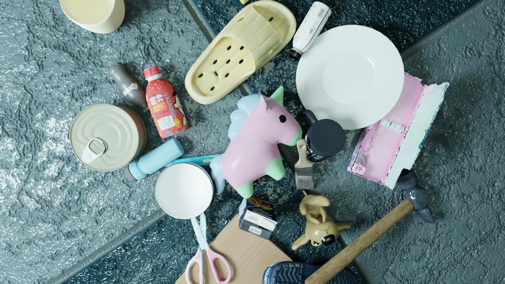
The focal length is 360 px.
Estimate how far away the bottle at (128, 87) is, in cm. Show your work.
Edge pixels: (112, 65), (148, 111)
Real size ≈ 11.5 cm
Size in the image = √((148 - 112)² + (111 - 65)²) = 58 px
Distance = focal length · real size / size in the image = 360 · 11.5 / 58 = 71.4 cm
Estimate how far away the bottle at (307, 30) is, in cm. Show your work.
Edge pixels: (324, 4), (292, 58)
Real size ≈ 12.5 cm
Size in the image = √((324 - 292)² + (58 - 4)²) = 63 px
Distance = focal length · real size / size in the image = 360 · 12.5 / 63 = 71.4 cm
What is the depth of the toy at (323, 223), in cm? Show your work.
Edge pixels: (302, 190), (302, 245)
Real size ≈ 11.2 cm
Size in the image = 245 - 190 = 55 px
Distance = focal length · real size / size in the image = 360 · 11.2 / 55 = 73.3 cm
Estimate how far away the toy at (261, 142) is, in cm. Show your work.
Edge pixels: (282, 86), (237, 192)
Real size ≈ 22.5 cm
Size in the image = √((282 - 237)² + (192 - 86)²) = 115 px
Distance = focal length · real size / size in the image = 360 · 22.5 / 115 = 70.4 cm
